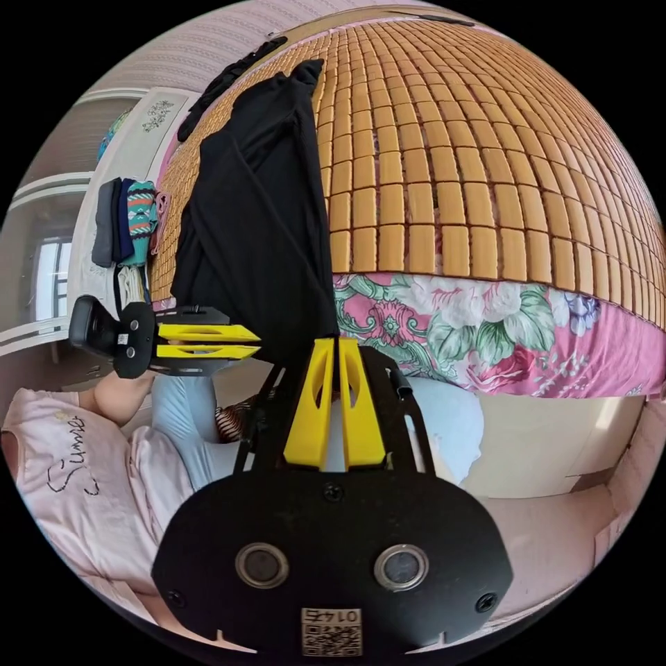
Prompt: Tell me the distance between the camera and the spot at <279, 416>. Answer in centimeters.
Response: 7.0 cm

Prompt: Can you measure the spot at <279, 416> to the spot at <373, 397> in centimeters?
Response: 3.9 cm

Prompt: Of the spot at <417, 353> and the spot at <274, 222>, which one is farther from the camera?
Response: the spot at <274, 222>

